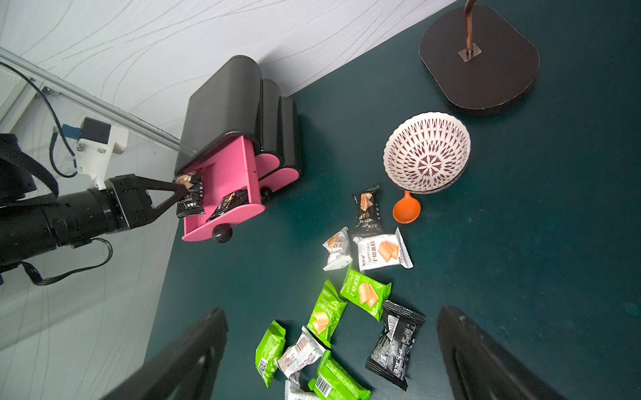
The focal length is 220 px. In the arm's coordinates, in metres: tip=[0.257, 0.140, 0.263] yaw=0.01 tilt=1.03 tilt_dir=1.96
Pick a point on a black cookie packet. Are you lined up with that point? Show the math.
Black cookie packet: at (386, 363)
Going straight down, the gripper lands at: (430, 319)
Gap right in the image ≈ -0.062 m
Gap up in the image ≈ -0.049 m
Image right, in the arm's axes = (cos(yaw), sin(yaw)) = (cos(0.01), sin(0.01)) = (1.000, 0.010)
Image up, in the arm's axes = (-sin(yaw), cos(yaw)) = (-0.010, 1.000)
Move = gap right × image right + gap up × image up = -0.062 × (1.000, 0.010) + (-0.049) × (-0.010, 1.000) = (-0.062, -0.050) m
New position = tip + move = (0.257, 0.140) + (-0.062, -0.050) = (0.195, 0.090) m
Distance to move = √((-0.062)² + (-0.050)²) = 0.080 m
Lined up (within 0.02 m)? 0.080 ≥ 0.02, so no
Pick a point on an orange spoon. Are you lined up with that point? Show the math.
Orange spoon: at (406, 211)
Going straight down, the gripper lands at: (430, 319)
Gap right in the image ≈ -0.009 m
Gap up in the image ≈ 0.139 m
Image right, in the arm's axes = (cos(yaw), sin(yaw)) = (cos(0.01), sin(0.01)) = (1.000, 0.010)
Image up, in the arm's axes = (-sin(yaw), cos(yaw)) = (-0.010, 1.000)
Move = gap right × image right + gap up × image up = -0.009 × (1.000, 0.010) + 0.139 × (-0.010, 1.000) = (-0.010, 0.139) m
New position = tip + move = (0.257, 0.140) + (-0.010, 0.139) = (0.247, 0.279) m
Distance to move = √((-0.010)² + 0.139²) = 0.139 m
Lined up (within 0.02 m)? 0.139 ≥ 0.02, so no
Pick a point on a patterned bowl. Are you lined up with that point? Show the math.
Patterned bowl: at (426, 153)
Going straight down, the gripper lands at: (430, 319)
Gap right in the image ≈ 0.036 m
Gap up in the image ≈ 0.218 m
Image right, in the arm's axes = (cos(yaw), sin(yaw)) = (cos(0.01), sin(0.01)) = (1.000, 0.010)
Image up, in the arm's axes = (-sin(yaw), cos(yaw)) = (-0.010, 1.000)
Move = gap right × image right + gap up × image up = 0.036 × (1.000, 0.010) + 0.218 × (-0.010, 1.000) = (0.034, 0.218) m
New position = tip + move = (0.257, 0.140) + (0.034, 0.218) = (0.291, 0.358) m
Distance to move = √(0.034² + 0.218²) = 0.221 m
Lined up (within 0.02 m)? 0.221 ≥ 0.02, so no
